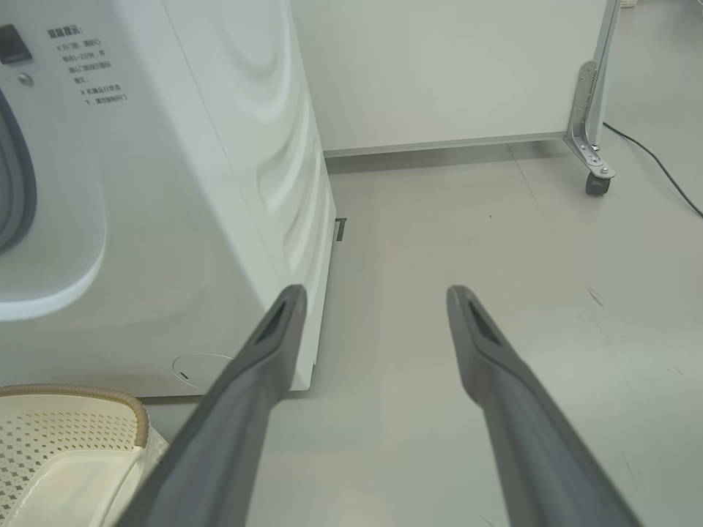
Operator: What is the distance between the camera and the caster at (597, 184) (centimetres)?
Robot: 71.4cm
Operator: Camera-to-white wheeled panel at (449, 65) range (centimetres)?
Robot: 72.6cm
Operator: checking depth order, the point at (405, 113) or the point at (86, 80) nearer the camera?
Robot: the point at (86, 80)
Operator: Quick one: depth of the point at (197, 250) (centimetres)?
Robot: 30.6cm
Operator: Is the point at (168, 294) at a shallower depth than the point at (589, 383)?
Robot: yes
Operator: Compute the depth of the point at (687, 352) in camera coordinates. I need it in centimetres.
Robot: 46.3cm
